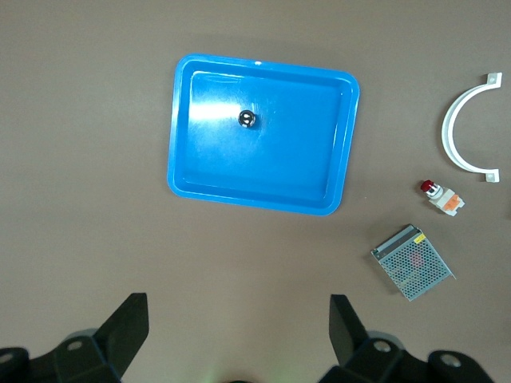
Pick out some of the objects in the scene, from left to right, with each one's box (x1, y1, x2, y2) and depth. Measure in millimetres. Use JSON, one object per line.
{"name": "blue plastic tray", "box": [168, 54, 359, 215], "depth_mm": 597}
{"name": "metal power supply", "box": [371, 224, 454, 301], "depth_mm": 593}
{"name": "white curved handle", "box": [442, 73, 502, 183], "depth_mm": 547}

